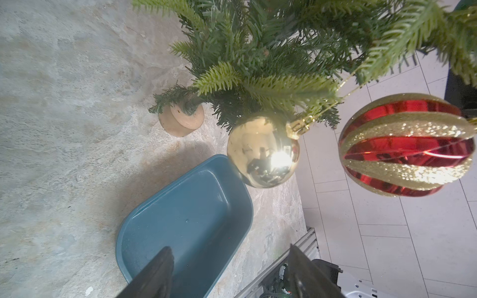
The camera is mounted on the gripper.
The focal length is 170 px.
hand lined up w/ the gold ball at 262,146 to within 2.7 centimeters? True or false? false
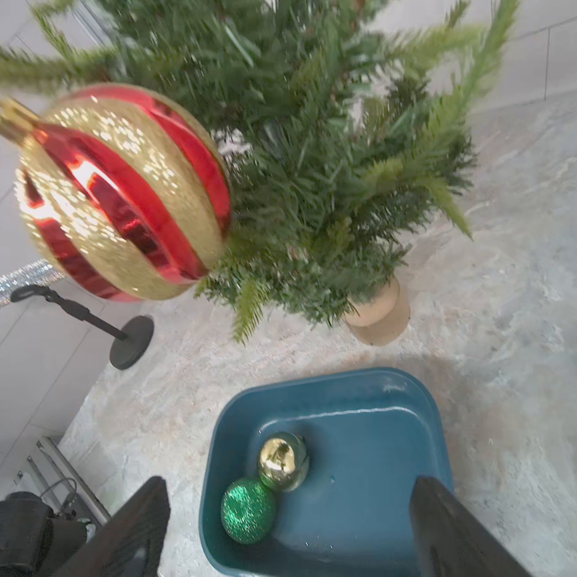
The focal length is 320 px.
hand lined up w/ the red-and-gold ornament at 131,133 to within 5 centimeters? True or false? false
